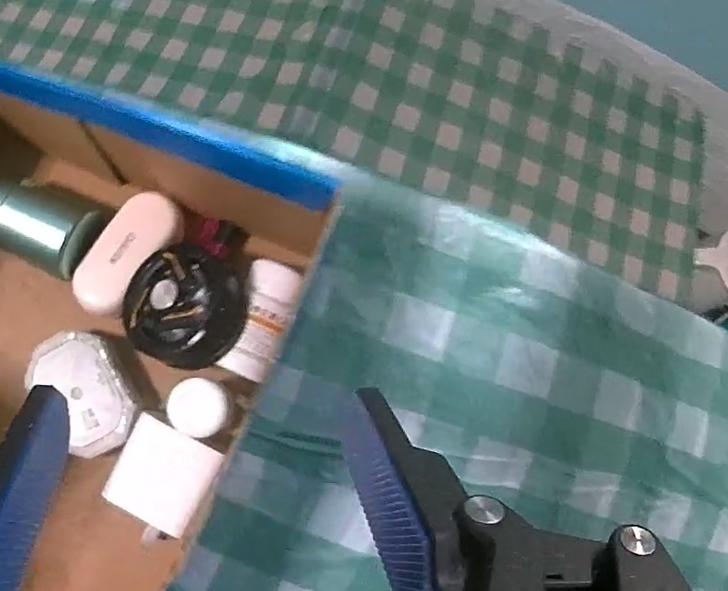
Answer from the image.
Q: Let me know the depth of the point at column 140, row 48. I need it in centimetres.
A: 69.6 cm
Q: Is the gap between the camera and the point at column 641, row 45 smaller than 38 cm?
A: no
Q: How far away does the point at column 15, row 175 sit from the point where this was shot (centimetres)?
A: 29.5 cm
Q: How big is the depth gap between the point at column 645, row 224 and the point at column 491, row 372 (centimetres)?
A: 41.1 cm
